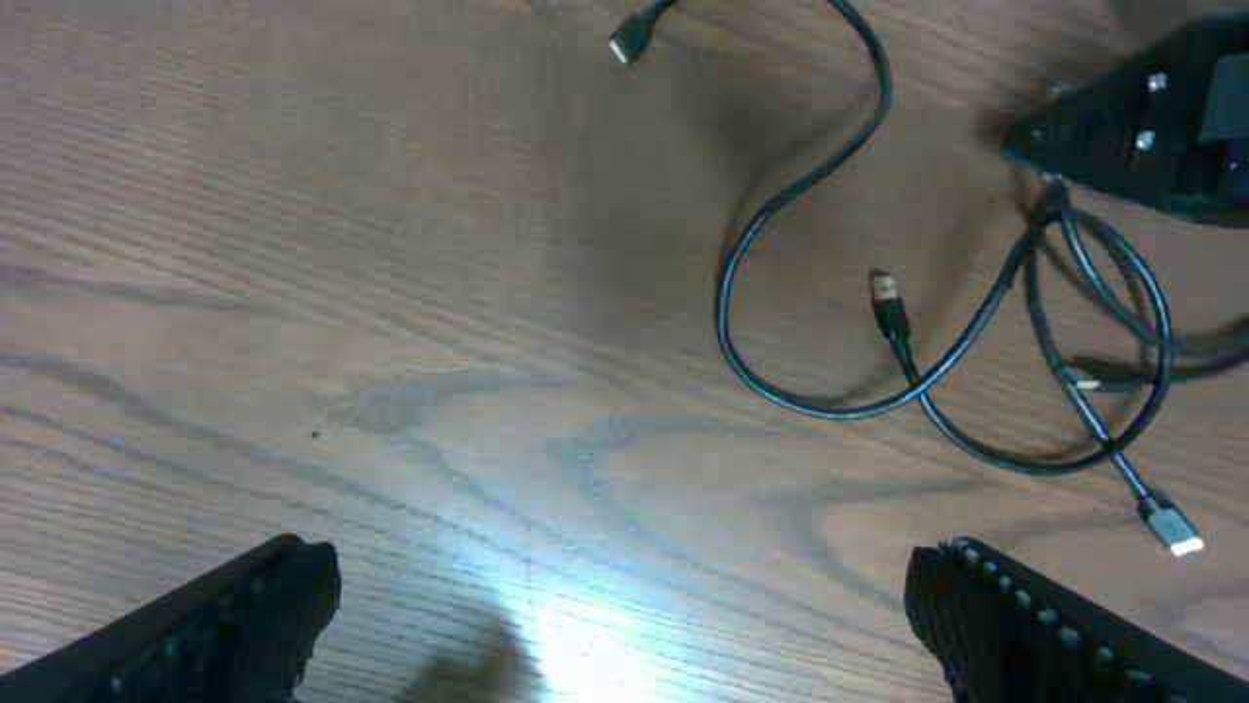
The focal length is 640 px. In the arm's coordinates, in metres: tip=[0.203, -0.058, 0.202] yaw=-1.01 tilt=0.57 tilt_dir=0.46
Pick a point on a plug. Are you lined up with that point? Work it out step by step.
Plug: at (1160, 514)
Going straight down, the gripper lands at: (596, 471)
Offset right in the image ~ 0.283 m
Offset up in the image ~ -0.019 m
Image right, in the arm's axes = (cos(yaw), sin(yaw)) = (cos(-1.01), sin(-1.01)) = (0.532, -0.847)
Image up, in the arm's axes = (-sin(yaw), cos(yaw)) = (0.847, 0.532)
Move = offset right * image right + offset up * image up = 0.283 * (0.532, -0.847) + (-0.019) * (0.847, 0.532) = (0.134, -0.250) m
Target = tip + move = (0.203, -0.058) + (0.134, -0.250) = (0.337, -0.308) m
Distance to move = sqrt(0.134**2 + (-0.250)**2) = 0.284 m
Lined up (within 0.02 m)? 0.284 >= 0.02, so no
